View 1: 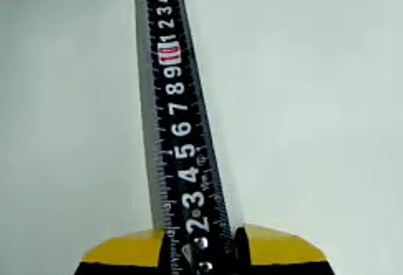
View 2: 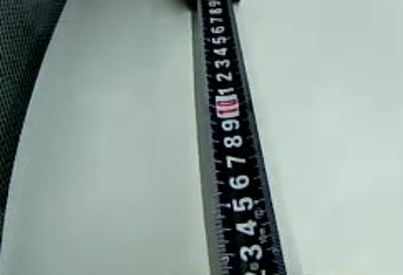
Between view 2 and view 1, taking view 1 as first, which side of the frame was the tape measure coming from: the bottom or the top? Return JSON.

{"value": "the top"}

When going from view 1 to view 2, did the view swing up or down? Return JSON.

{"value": "up"}

